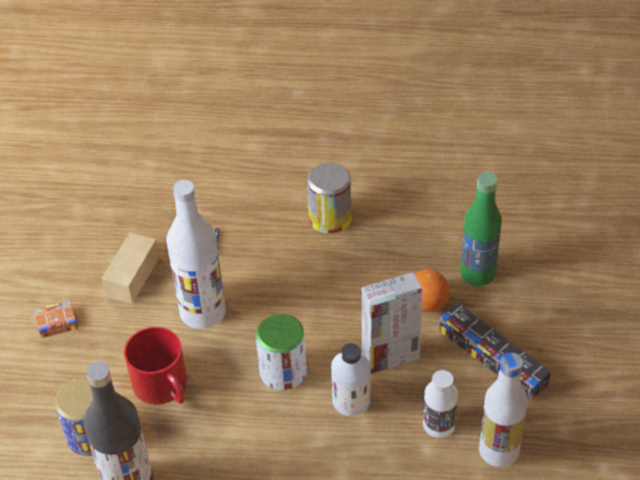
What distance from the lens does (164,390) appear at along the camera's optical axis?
2.030 meters

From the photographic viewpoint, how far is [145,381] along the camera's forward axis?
200.8cm

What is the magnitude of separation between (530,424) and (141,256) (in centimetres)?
69.6

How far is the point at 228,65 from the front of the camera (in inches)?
100.96

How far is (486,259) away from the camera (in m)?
2.139

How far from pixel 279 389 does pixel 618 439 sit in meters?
0.527

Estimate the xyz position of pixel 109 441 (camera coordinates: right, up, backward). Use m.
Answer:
(-0.289, -0.277, -1.798)

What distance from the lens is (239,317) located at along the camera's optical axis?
7.096ft

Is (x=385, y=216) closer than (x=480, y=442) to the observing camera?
No

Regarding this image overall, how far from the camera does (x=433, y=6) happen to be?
2.663 meters

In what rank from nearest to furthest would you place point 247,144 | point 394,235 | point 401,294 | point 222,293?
point 401,294 < point 222,293 < point 394,235 < point 247,144

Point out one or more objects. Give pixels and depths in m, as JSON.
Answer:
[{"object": "box", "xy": [130, 268], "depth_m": 2.175}]

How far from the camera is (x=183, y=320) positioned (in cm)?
215.8

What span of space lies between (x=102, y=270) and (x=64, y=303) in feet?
0.342

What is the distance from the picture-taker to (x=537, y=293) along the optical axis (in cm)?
217.8

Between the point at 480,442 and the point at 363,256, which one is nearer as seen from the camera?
the point at 480,442

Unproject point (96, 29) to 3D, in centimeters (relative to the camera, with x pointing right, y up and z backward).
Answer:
(-45.2, 42.5, -264.5)

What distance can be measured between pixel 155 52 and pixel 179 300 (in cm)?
67.6
